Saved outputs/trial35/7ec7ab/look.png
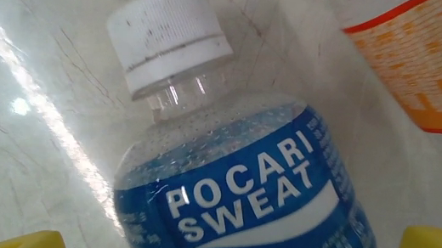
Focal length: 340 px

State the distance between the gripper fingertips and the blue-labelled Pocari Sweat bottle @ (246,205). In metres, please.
0.03 meters
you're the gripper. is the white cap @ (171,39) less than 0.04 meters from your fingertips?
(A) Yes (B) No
(B) No
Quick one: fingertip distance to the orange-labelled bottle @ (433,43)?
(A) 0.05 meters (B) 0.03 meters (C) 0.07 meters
(C) 0.07 meters
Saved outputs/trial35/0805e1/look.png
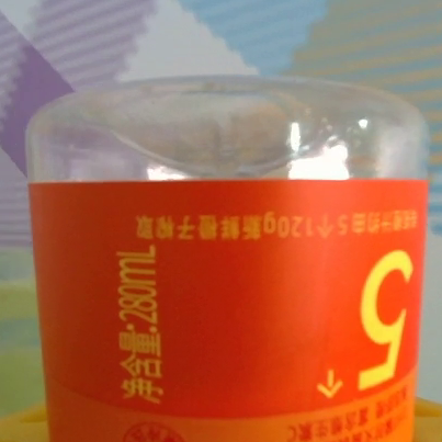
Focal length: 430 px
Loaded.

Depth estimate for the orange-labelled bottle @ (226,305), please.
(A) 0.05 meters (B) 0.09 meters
(A) 0.05 meters
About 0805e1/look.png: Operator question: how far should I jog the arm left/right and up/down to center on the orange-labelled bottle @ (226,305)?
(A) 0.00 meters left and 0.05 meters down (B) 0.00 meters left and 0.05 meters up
(B) 0.00 meters left and 0.05 meters up
